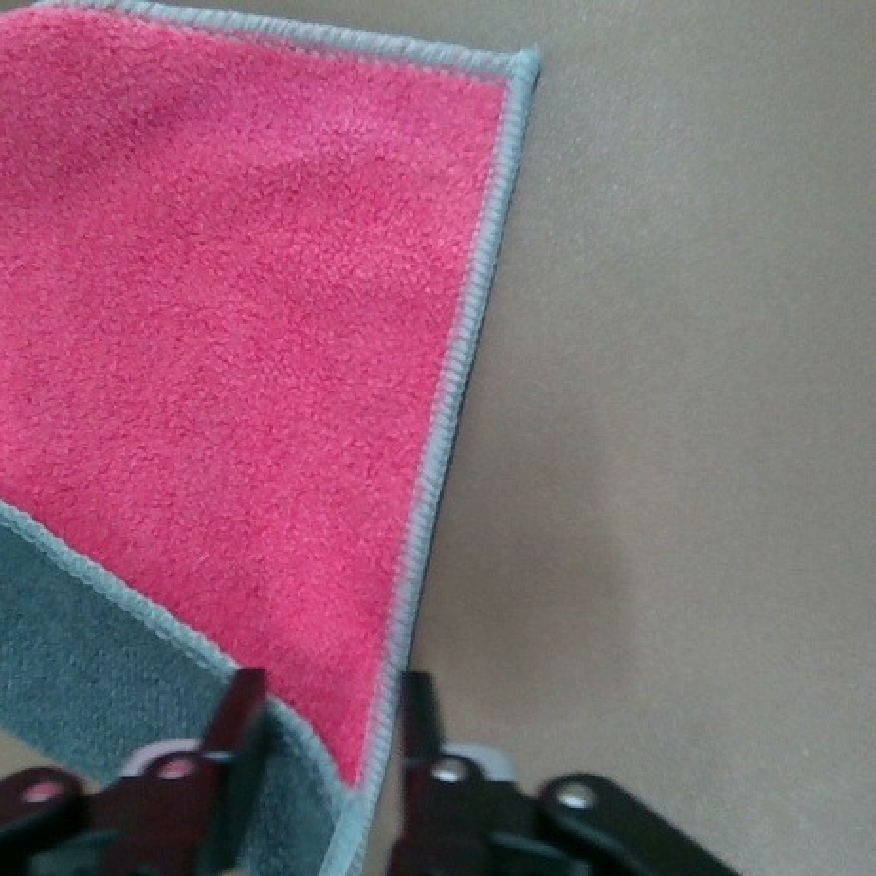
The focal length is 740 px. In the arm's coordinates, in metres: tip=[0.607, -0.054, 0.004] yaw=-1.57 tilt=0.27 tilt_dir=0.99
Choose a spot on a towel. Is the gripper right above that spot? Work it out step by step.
Towel: pixel (133, 273)
Spot straight below the gripper: (340, 719)
Gap right in the picture ≈ -0.053 m
Gap up in the picture ≈ 0.107 m
Picture right, in the arm's axes = (cos(yaw), sin(yaw)) = (cos(-1.57), sin(-1.57)) = (0.001, -1.000)
Picture up, in the arm's axes = (-sin(yaw), cos(yaw)) = (1.000, 0.001)
Move = gap right · picture right + gap up · picture up = -0.053 · (0.001, -1.000) + 0.107 · (1.000, 0.001) = (0.107, 0.053) m
Target = tip + move = (0.607, -0.054) + (0.107, 0.053) = (0.714, -0.001) m
Distance to move = √(0.107² + 0.053²) = 0.119 m
Lined up (within 0.02 m)? 0.119 ≥ 0.02, so no
